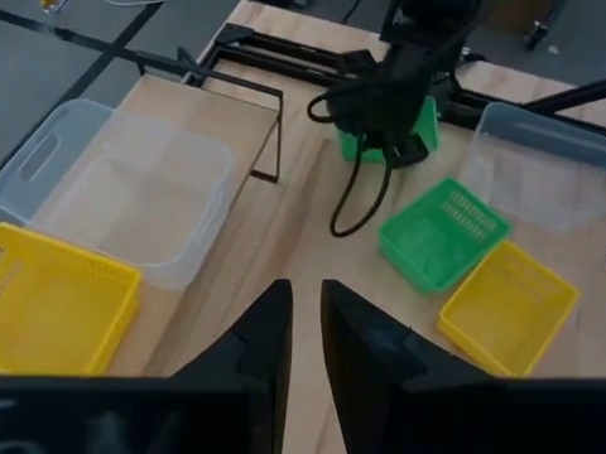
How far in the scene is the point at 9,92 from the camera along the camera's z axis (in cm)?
185.1

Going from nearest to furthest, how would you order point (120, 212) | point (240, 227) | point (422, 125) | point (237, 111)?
point (120, 212)
point (237, 111)
point (240, 227)
point (422, 125)

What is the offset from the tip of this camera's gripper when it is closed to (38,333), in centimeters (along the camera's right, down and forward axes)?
(-24.8, 7.9, 25.0)

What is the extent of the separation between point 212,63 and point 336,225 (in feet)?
1.327

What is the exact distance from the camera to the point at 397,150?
1.702 ft

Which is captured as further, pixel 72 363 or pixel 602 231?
pixel 602 231

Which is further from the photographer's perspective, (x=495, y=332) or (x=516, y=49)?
(x=516, y=49)

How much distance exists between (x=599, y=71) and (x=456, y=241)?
2.024 metres

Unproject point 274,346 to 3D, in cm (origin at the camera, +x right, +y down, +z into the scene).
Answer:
(-0.5, 2.0, 6.9)

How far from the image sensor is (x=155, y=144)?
1.470 feet

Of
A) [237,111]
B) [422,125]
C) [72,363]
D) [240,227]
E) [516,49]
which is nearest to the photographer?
[72,363]

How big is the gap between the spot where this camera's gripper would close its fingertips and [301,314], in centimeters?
44.6

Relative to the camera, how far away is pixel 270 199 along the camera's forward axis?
0.632 m

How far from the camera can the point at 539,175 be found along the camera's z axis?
2.289 feet

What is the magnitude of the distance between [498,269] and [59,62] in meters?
2.233

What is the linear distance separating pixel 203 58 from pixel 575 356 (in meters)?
0.752

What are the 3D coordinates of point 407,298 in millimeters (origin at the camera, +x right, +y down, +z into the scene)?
(141, 98, 570)

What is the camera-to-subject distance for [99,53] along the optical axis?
6.659 feet

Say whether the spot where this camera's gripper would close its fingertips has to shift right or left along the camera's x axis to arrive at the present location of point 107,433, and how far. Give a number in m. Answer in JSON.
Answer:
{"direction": "left", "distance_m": 0.019}

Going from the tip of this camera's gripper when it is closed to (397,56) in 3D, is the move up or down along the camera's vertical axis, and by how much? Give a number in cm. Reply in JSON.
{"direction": "up", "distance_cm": 19.3}

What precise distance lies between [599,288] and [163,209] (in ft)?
1.983

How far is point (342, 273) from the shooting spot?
58.1 centimetres

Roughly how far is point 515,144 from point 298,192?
39.1cm

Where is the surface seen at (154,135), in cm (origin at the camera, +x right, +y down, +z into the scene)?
(-16.4, -10.1, 44.1)

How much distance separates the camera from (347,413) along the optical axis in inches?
3.28

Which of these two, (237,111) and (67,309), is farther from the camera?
(237,111)

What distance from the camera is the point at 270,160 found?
2.192 feet
